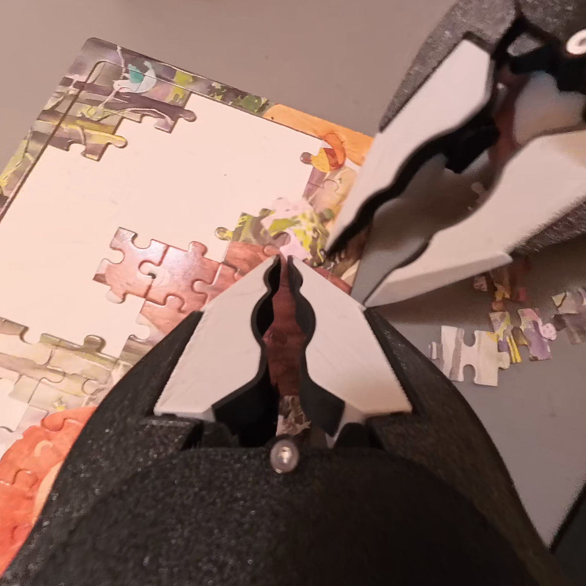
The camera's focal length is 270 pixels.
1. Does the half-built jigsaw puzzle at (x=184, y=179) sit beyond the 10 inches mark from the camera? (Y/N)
N
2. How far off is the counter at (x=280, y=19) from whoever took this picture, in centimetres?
I'd estimate 18.7 centimetres.
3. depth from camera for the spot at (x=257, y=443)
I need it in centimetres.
Close to 14.3 centimetres.
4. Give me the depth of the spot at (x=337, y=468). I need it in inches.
Around 2.0 inches.
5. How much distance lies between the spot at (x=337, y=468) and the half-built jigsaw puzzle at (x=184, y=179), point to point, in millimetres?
Straight line: 169 millimetres.
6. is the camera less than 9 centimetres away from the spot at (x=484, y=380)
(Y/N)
N
